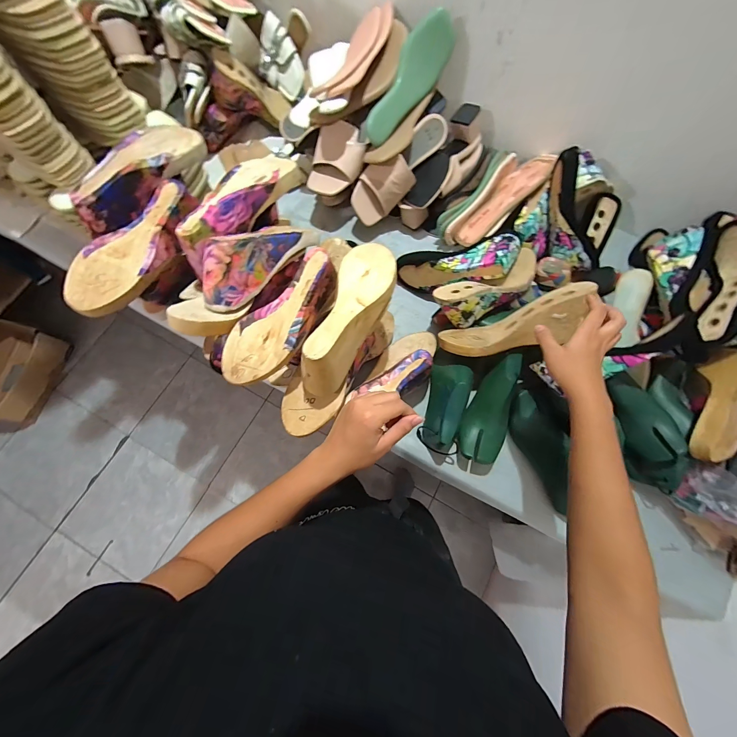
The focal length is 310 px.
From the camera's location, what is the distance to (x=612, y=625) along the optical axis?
0.262 m

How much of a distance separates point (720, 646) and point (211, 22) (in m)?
1.449

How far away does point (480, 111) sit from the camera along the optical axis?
641 mm

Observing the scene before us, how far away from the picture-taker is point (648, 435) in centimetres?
49.8

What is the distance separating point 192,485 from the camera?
125.3cm

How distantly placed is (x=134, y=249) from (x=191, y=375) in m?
1.088

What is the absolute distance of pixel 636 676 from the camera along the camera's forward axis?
9.12 inches

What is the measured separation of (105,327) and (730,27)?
208.0 cm

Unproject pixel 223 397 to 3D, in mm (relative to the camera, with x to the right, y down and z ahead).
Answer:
(-605, 121, 1290)

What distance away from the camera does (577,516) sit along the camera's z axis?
33.5 centimetres

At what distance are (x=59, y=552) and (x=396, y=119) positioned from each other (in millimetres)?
1782

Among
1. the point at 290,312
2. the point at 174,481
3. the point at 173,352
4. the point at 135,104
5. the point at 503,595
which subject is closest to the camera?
the point at 290,312

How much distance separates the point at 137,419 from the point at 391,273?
1.427m

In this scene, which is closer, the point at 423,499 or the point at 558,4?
the point at 558,4

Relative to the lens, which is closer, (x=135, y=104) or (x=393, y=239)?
(x=135, y=104)

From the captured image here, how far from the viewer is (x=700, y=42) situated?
52.7cm

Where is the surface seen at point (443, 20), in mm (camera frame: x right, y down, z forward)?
(132, -613, 544)

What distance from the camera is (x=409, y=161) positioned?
24.94 inches

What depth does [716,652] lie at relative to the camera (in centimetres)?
51.6

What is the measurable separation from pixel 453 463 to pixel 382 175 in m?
0.582

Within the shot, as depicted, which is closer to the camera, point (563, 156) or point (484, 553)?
point (563, 156)

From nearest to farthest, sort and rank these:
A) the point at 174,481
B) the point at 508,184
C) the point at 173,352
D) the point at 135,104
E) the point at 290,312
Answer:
the point at 290,312
the point at 135,104
the point at 508,184
the point at 174,481
the point at 173,352

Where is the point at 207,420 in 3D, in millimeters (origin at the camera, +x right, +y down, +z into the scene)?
(-666, 215, 1280)
